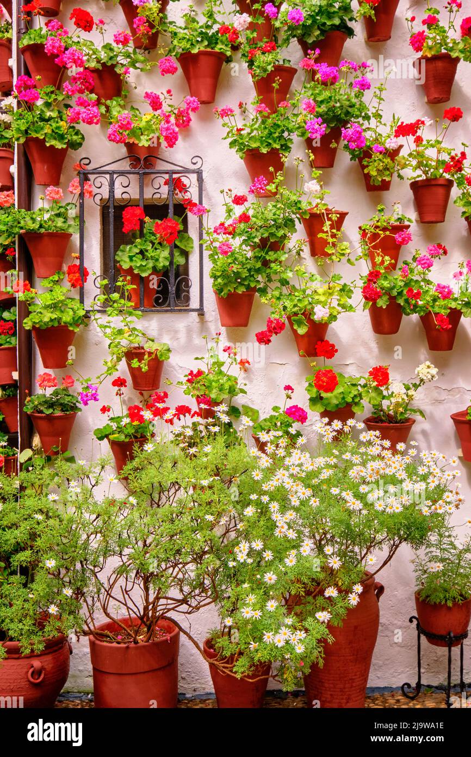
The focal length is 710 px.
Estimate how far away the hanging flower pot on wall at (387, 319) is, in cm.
371.3
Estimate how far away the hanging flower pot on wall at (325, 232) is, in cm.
371.7
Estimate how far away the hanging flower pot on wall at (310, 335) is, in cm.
370.1
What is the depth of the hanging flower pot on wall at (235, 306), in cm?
371.5
